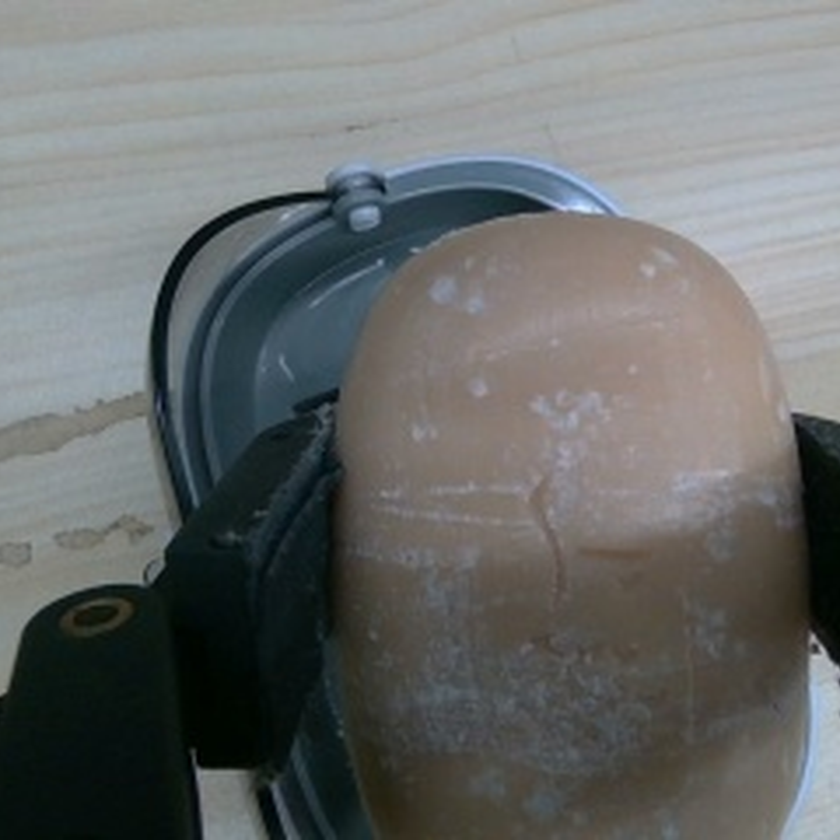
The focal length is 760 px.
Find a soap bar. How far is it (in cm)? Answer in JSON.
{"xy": [572, 551], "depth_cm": 7.8}
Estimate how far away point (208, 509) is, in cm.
7.4
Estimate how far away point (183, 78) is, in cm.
17.8
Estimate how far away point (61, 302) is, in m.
0.163
